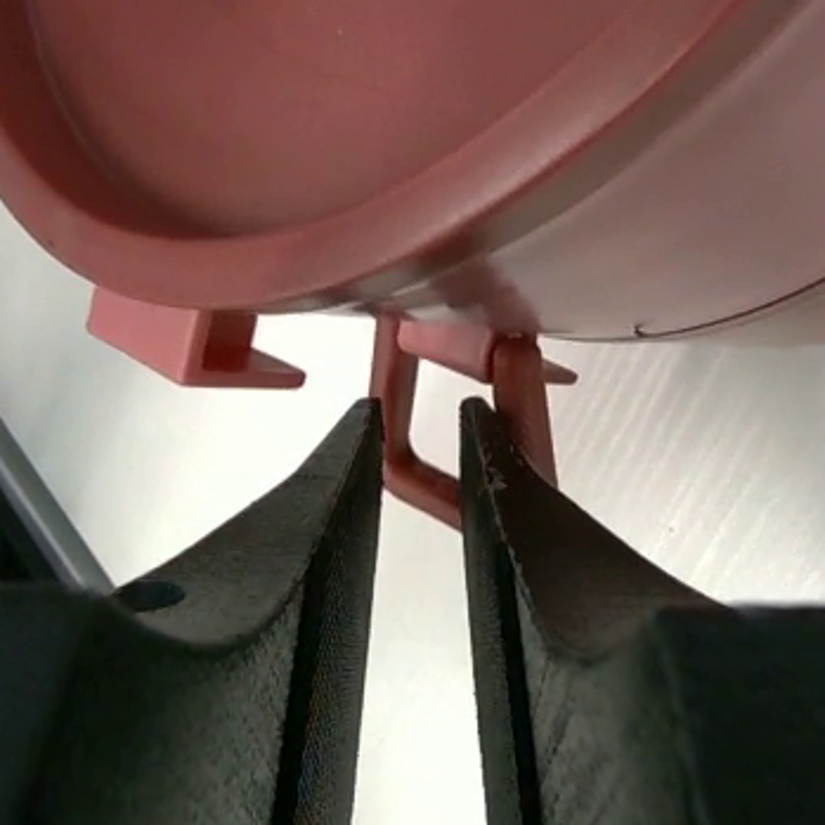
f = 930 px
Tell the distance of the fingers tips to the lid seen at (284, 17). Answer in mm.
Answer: 73 mm
